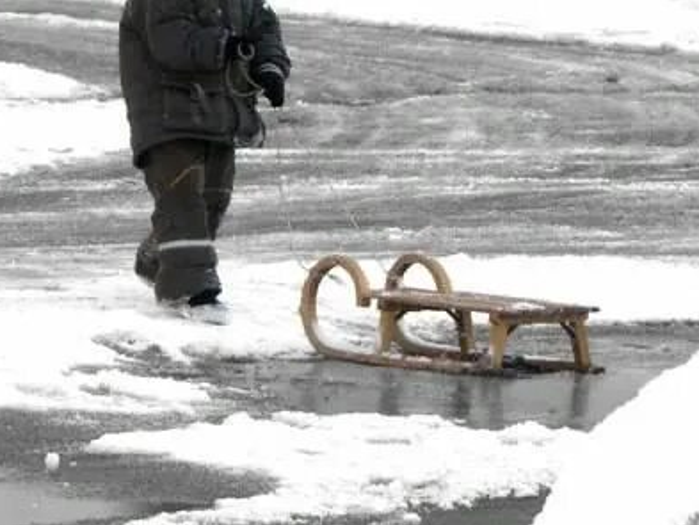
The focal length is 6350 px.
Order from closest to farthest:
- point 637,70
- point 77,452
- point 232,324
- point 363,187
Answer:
point 77,452 → point 232,324 → point 363,187 → point 637,70

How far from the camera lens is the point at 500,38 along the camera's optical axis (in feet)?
120

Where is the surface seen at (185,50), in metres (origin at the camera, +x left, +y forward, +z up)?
(0.49, 19.15, 0.64)

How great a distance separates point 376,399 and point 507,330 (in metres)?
0.85

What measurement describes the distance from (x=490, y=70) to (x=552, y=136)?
457 centimetres

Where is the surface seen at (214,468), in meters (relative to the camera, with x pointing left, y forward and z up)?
(0.32, 14.88, -0.48)

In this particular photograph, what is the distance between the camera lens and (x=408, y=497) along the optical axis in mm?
14194

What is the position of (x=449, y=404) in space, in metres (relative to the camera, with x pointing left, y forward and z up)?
(-0.27, 17.01, -0.38)

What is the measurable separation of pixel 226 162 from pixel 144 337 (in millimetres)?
1530

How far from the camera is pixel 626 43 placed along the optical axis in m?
36.1

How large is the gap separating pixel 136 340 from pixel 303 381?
891 mm

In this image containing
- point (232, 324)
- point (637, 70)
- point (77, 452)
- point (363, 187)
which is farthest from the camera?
point (637, 70)

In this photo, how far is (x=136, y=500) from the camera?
14.2m

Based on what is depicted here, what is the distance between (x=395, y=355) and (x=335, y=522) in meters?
4.75

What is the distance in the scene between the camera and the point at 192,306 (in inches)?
759

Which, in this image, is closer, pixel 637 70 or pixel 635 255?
pixel 635 255

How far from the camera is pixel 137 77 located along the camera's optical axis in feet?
64.2

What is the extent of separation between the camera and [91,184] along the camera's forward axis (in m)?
25.6

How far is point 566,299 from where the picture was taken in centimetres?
2012

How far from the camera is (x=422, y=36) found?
120ft

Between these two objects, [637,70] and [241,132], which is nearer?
[241,132]

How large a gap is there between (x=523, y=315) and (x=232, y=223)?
20.3ft

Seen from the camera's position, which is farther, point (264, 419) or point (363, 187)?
point (363, 187)
